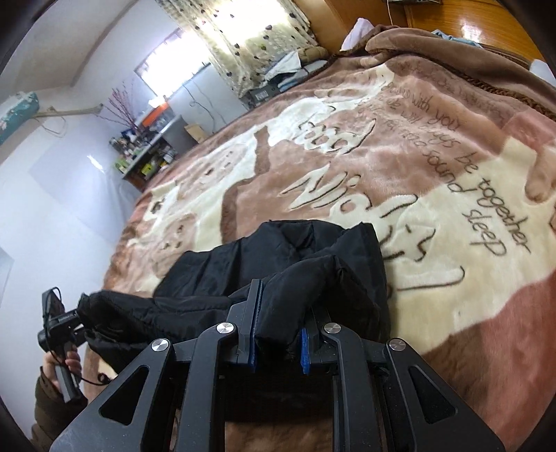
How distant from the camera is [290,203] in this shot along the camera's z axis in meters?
0.472

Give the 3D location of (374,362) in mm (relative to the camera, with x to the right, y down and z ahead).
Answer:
(35, 46, 60)

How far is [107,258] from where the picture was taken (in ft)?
4.462

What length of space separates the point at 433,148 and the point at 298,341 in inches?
16.76

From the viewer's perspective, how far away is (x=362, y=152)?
42.7cm

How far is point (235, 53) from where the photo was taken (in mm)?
1246

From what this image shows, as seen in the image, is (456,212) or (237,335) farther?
(456,212)

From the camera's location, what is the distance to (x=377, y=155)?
0.394 metres

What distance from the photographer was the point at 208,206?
0.668 metres

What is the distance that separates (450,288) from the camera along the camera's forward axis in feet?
0.673

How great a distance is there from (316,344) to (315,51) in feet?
5.780

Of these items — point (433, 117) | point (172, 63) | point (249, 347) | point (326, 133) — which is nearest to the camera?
point (249, 347)

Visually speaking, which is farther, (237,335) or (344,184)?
(344,184)

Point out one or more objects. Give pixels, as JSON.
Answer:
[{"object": "jacket", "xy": [313, 250]}]

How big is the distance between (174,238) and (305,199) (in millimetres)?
474

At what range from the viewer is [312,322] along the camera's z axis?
0.082 m

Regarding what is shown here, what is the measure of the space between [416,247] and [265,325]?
0.283 m

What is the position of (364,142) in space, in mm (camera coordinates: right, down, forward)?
(208, -215, 445)
